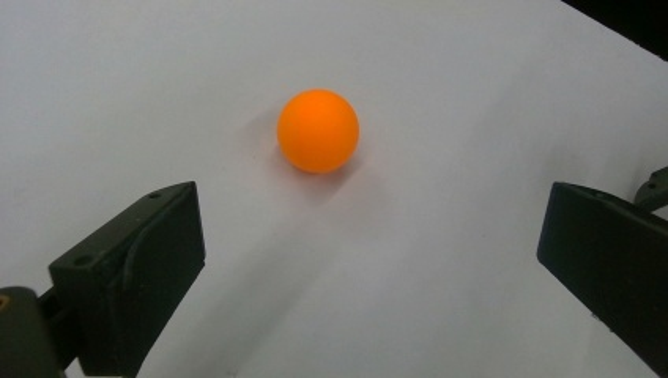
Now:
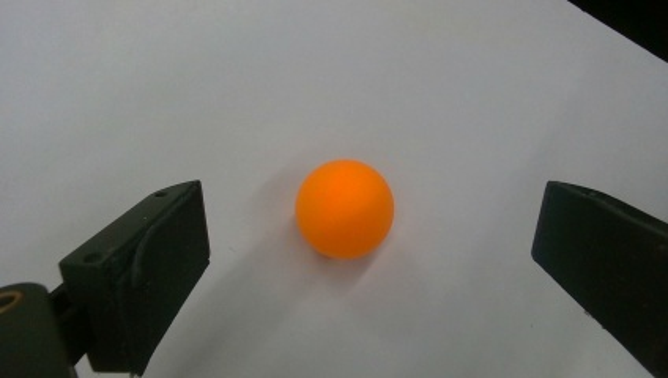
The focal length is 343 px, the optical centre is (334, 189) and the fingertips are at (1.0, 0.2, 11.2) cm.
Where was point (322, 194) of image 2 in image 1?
[298, 118]
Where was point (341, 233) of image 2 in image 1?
[314, 147]
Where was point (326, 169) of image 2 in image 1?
[302, 97]
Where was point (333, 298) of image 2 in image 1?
[311, 208]
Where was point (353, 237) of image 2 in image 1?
[324, 149]
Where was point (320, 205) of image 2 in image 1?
[296, 124]
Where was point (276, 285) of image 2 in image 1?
[262, 198]
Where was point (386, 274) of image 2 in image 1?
[357, 192]
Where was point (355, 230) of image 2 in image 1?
[325, 144]
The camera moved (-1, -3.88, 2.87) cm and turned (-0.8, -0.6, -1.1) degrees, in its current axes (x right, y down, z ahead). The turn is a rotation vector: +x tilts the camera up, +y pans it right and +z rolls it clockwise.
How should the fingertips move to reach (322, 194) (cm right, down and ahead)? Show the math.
Match in image 1: (298, 118)
Lens distortion: small
Corrected for the turn = (298, 118) rotated by (0.8, 0.6, 1.1) degrees = (303, 112)
Disparity in y = 112 - 194 = -82 px
Pixels from centre = 112 - 189 = -77 px
Depth = (focal length * move down - pixels from centre * move ahead) / disparity = (343 * (-3.88) - (-77) * 2.87) / (-82) = (-1330.84 - (-220.99)) / (-82) = -1109.85 / (-82) = 13.5 cm
Right of the camera = (x - centre x) * depth / focal length = (322 - 334) * 13.5 / 343 = -0.5 cm
Down from the camera = (y - centre y) * depth / focal length = (194 - 189) * 13.5 / 343 = 0.2 cm
Offset = (right, down, depth) - fingertips = (-0.5, 0.2, 13.5) - (1.0, 0.2, 11.2) = (-1.5, 0.0, 2.3) cm
Between the fingers? no
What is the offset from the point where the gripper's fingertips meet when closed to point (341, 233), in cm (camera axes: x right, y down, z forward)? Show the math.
Match in image 1: (314, 147)
Lens distortion: small
Corrected for the turn = (314, 147) rotated by (0.8, 0.6, 1.1) degrees = (318, 142)
Disparity in y = 142 - 233 = -91 px
Pixels from centre = 142 - 189 = -47 px
Depth = (focal length * move down - pixels from centre * move ahead) / disparity = (343 * (-3.88) - (-47) * 2.87) / (-91) = (-1330.84 - (-134.89)) / (-91) = -1195.95 / (-91) = 13.1 cm
Right of the camera = (x - centre x) * depth / focal length = (341 - 334) * 13.1 / 343 = 0.3 cm
Down from the camera = (y - centre y) * depth / focal length = (233 - 189) * 13.1 / 343 = 1.7 cm
Offset = (right, down, depth) - fingertips = (0.3, 1.7, 13.1) - (1.0, 0.2, 11.2) = (-0.7, 1.5, 1.9) cm
Between the fingers? no
